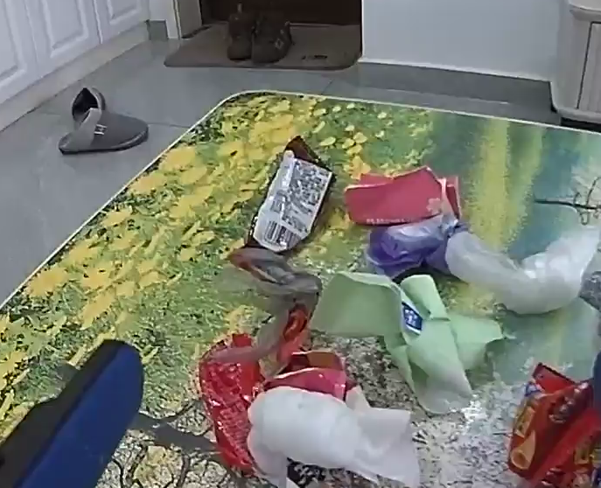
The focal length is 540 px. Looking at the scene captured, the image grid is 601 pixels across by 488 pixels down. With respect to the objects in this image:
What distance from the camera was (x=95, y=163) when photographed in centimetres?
143.2

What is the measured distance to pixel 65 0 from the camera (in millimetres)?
1767

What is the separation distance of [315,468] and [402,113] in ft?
1.21

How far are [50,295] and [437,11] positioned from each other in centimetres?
141.9

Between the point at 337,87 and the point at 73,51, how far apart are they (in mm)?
1071

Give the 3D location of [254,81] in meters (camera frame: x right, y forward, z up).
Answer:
(-0.166, 1.777, 0.549)

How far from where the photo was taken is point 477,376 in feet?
0.88

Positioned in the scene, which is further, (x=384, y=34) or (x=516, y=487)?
(x=384, y=34)

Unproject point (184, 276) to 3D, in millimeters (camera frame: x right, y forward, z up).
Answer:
(-78, 354, -23)

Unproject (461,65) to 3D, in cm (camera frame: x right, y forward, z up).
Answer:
(48.1, 150.6, 53.8)

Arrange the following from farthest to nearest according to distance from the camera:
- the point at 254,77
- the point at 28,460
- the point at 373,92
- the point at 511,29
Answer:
the point at 254,77 → the point at 373,92 → the point at 511,29 → the point at 28,460

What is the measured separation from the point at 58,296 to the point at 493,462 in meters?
0.29

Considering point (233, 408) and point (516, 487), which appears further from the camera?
point (233, 408)

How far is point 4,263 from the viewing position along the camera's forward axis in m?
1.12

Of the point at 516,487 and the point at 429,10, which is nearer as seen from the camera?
the point at 516,487

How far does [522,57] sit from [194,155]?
4.184 ft

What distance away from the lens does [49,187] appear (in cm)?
136.1

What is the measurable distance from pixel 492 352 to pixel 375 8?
145.6 centimetres

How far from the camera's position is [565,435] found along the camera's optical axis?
191mm

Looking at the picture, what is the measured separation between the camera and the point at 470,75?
1.50 meters

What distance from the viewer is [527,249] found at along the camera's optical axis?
1.112ft

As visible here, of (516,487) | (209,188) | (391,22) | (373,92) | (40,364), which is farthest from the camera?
(373,92)

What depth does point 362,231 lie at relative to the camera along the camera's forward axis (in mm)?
374
